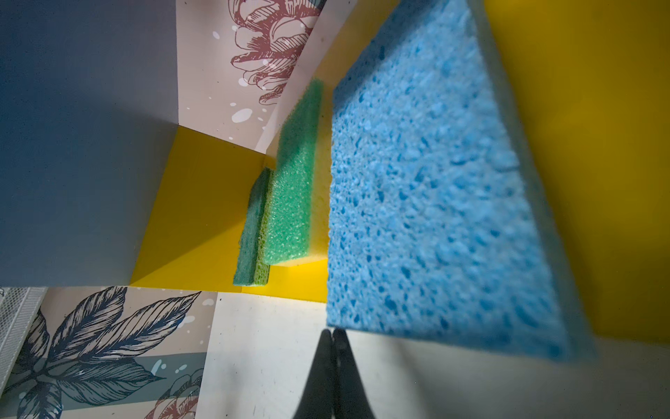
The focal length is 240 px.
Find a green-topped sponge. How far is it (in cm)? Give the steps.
Pixel: (252, 272)
Opposite edges: (249, 285), (269, 168)
Apparent size = √((269 − 249)² + (285 − 168)²) = 119 px
Actual size ≈ 11.3 cm
Depth = focal length × actual size ÷ apparent size = 240 × 11.3 ÷ 119 = 22.8 cm
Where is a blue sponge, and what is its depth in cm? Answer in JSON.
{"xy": [447, 262], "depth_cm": 5.7}
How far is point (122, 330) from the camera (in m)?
0.545
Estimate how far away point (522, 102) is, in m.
0.063
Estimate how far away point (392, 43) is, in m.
0.095
